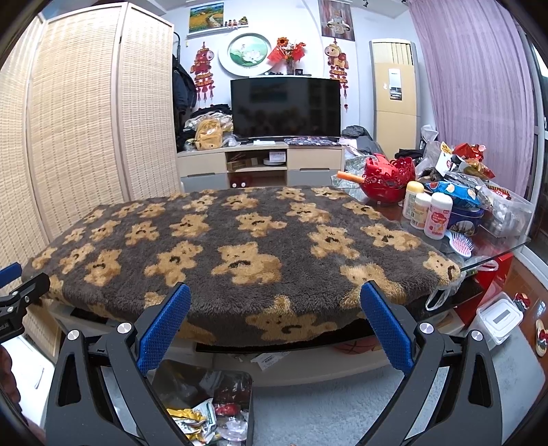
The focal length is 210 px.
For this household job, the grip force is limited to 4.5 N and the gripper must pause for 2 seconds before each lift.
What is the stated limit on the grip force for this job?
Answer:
4.5 N
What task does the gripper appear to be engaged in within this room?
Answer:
Possibly tidying the room
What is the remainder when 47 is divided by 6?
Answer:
The remainder is 5.
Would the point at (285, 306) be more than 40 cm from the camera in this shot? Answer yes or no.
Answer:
no
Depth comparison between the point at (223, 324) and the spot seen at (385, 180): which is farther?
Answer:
the spot seen at (385, 180)
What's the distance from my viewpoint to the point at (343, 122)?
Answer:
about 200 cm
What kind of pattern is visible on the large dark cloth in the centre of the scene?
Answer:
Repeated tan, rounded bear-like shapes
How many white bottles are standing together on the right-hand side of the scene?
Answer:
Three bottles
